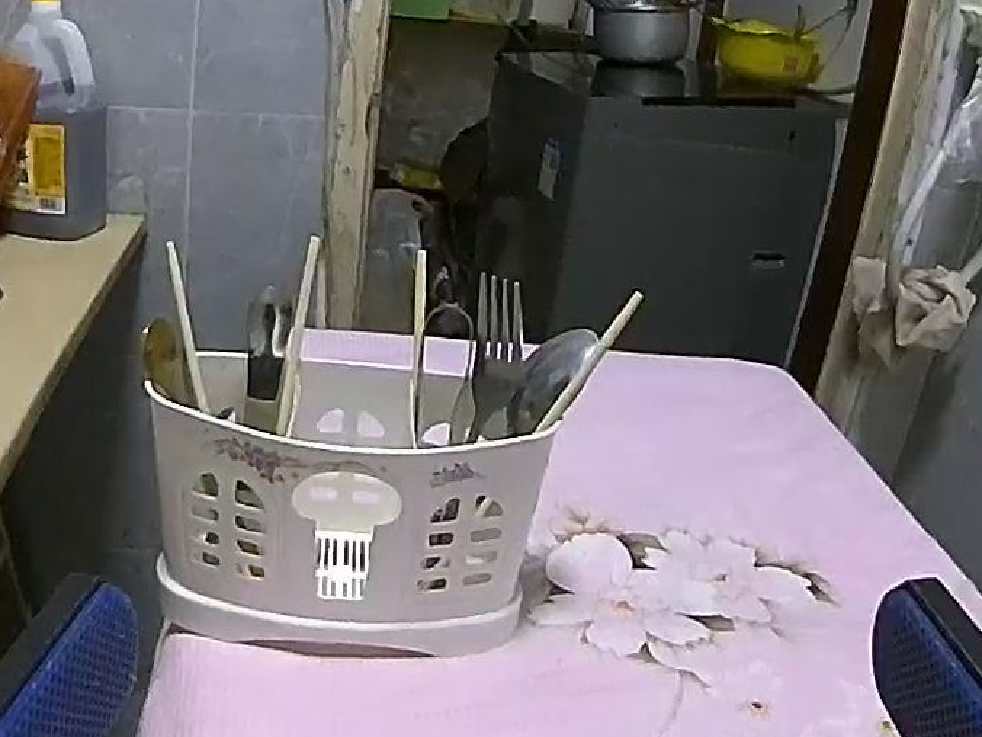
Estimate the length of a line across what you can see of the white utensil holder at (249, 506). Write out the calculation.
Actual size ~ 17.3 cm
Edge pixels: (158, 490), (530, 519)
Apparent size = sqrt((530 - 158)**2 + (519 - 490)**2) = 373 px
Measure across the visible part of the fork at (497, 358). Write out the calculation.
Actual size ~ 6.8 cm
Edge pixels: (493, 416), (504, 276)
Apparent size = sqrt((504 - 493)**2 + (416 - 276)**2) = 140 px
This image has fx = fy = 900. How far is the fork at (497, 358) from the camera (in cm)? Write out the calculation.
Depth = focal length * actual size / apparent size = 900 * 6.8 / 140 = 43.7 cm
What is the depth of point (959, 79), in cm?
103.5
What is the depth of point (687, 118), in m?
1.399
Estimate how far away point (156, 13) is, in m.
0.851
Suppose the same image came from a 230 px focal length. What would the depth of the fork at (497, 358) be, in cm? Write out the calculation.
Depth = focal length * actual size / apparent size = 230 * 6.8 / 140 = 11.2 cm
